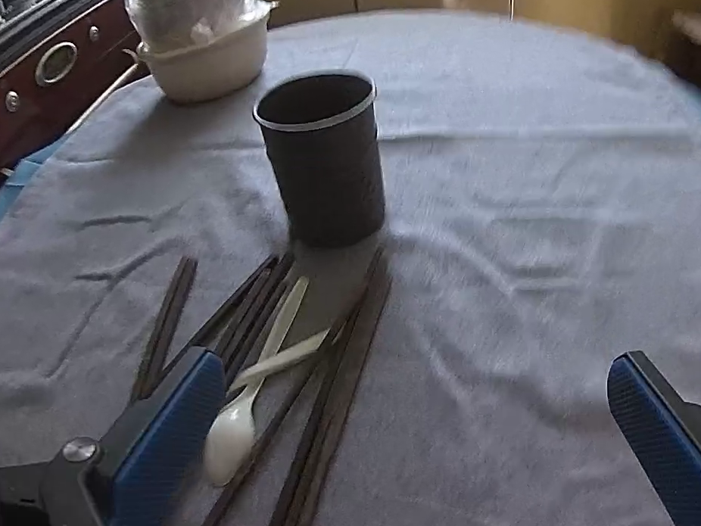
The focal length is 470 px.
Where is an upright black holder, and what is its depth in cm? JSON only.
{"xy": [330, 166], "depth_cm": 28.5}
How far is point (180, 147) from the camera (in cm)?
45.5
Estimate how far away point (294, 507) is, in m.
0.195
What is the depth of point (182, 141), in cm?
46.3
